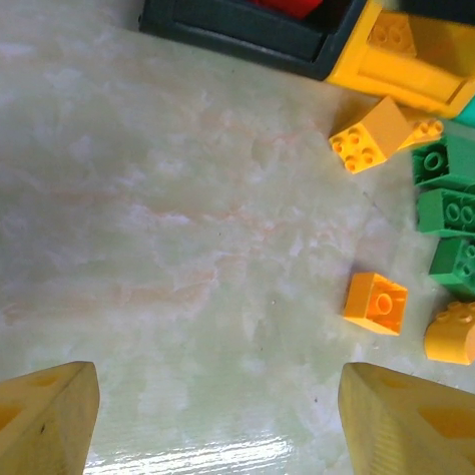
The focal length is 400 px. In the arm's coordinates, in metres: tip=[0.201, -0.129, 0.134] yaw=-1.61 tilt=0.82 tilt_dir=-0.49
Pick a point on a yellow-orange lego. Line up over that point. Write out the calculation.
Yellow-orange lego: pixel (464, 330)
Where the gripper would land: (119, 333)
Offset right in the image ≈ 0.229 m
Offset up in the image ≈ 0.002 m
Image right, in the arm's axes = (cos(yaw), sin(yaw)) = (cos(-1.61), sin(-1.61)) = (-0.039, -0.999)
Image up, in the arm's axes = (-sin(yaw), cos(yaw)) = (0.999, -0.039)
Move = offset right × image right + offset up × image up = 0.229 × (-0.039, -0.999) + 0.002 × (0.999, -0.039) = (-0.007, -0.229) m
Goal = tip + move = (0.201, -0.129) + (-0.007, -0.229) = (0.194, -0.358) m
Distance to move = √((-0.007)² + (-0.229)²) = 0.229 m
Already lined up (within 0.02 m)? 0.229 ≥ 0.02, so no
